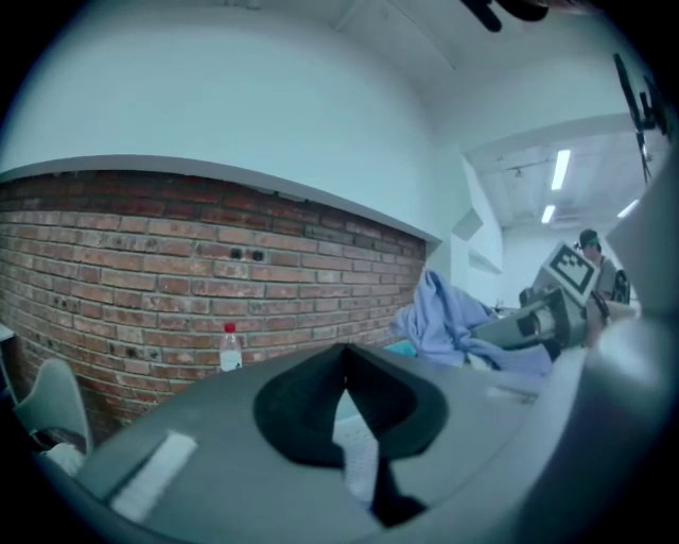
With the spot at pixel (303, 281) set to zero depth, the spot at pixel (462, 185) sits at ten inches.
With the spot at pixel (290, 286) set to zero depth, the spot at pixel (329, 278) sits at four inches.
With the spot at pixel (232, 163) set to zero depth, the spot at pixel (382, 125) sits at fourteen inches.
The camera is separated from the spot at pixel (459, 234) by forty inches.
